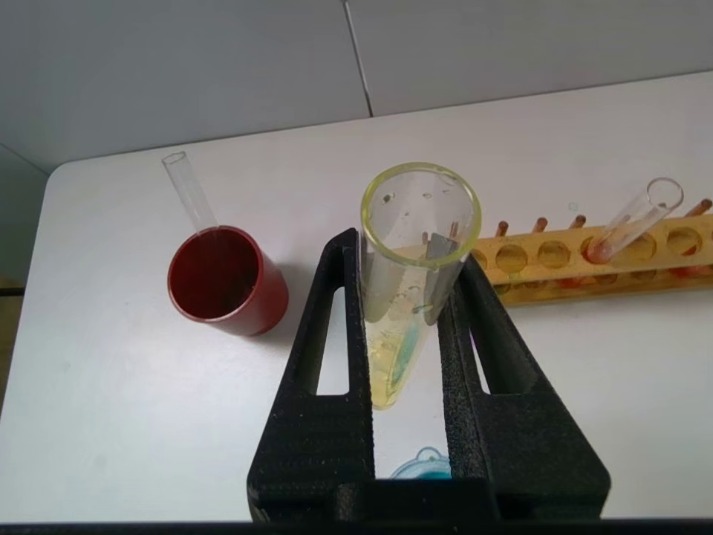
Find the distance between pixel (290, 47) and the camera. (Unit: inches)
~16.3 inches.

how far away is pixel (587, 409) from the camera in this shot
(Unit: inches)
~15.4 inches.

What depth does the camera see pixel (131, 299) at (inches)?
~19.6 inches.

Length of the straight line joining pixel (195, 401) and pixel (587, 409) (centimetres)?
~34.6 centimetres.

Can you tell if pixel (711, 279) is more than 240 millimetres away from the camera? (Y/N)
Y.

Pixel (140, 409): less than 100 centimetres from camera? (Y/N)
Y.

